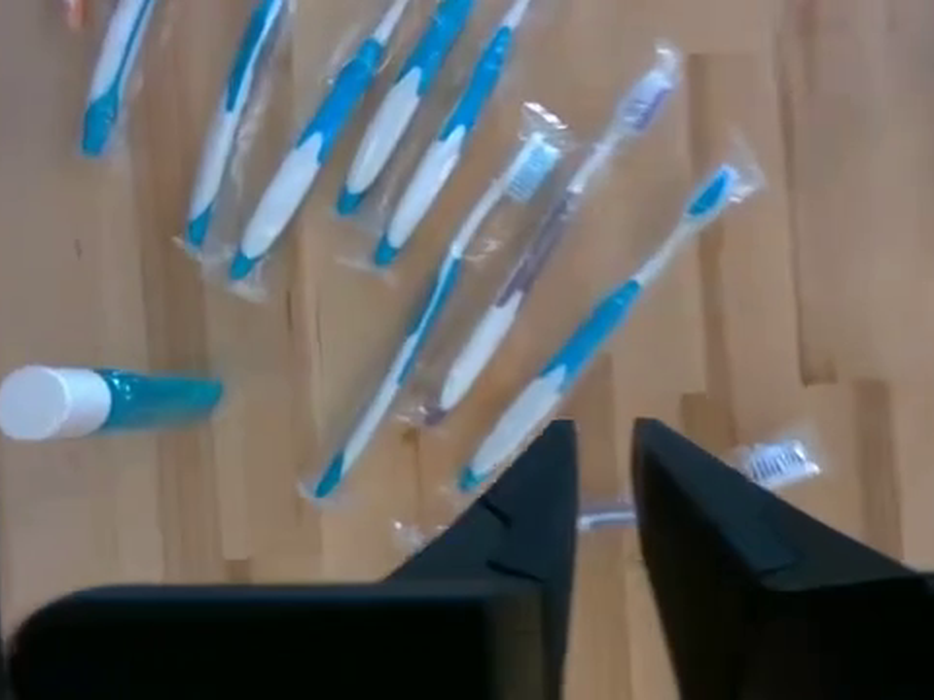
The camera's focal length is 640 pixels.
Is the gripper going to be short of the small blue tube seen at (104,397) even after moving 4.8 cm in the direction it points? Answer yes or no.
yes
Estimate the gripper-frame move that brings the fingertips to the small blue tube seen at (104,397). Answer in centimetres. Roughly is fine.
left 16 cm, down 3 cm, forward 9 cm
